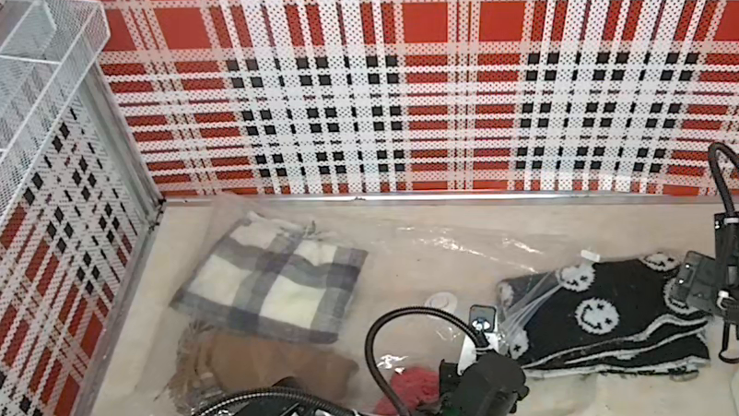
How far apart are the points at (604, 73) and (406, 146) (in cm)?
36.2
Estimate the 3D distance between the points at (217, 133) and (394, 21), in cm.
38.5
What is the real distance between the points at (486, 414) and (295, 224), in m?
0.56
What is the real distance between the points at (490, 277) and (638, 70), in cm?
41.0
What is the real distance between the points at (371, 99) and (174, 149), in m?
0.37
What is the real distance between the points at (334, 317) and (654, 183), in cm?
65.7
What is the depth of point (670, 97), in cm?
112.7
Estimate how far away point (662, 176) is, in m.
1.26
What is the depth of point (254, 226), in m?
1.14
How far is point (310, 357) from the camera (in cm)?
96.7
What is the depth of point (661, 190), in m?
1.28
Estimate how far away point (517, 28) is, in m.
1.02
